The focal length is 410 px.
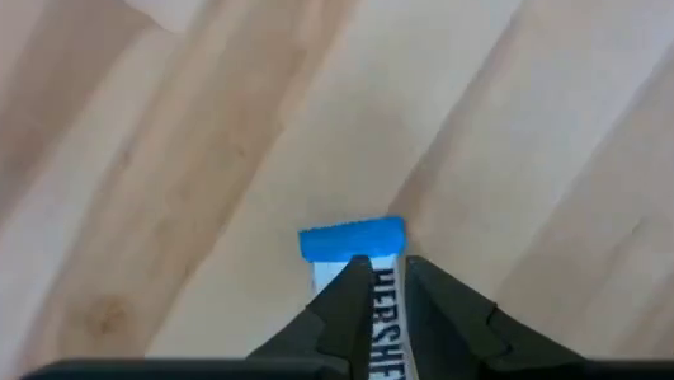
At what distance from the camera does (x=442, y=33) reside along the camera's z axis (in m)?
0.130

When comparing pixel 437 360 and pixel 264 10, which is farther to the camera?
pixel 264 10

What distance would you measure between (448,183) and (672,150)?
73mm

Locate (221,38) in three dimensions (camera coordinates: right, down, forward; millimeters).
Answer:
(-37, -49, 135)

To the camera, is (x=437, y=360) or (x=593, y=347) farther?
(x=593, y=347)

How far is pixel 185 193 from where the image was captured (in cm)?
14.2

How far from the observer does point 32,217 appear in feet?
0.480

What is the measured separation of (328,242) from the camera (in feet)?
0.422

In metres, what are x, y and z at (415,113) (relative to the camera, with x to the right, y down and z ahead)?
(0.026, -0.025, 0.133)

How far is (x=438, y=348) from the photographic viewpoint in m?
0.075

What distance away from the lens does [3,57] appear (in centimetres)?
14.0

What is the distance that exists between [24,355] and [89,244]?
0.167 ft

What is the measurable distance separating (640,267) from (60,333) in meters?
0.206

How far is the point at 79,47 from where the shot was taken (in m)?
0.138

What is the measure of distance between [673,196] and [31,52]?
0.217 m

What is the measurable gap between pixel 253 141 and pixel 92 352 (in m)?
0.099

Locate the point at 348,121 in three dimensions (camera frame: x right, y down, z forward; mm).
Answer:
(4, -22, 135)

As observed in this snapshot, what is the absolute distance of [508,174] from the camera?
133 millimetres

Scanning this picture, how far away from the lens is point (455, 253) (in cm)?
13.7

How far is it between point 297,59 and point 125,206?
78mm
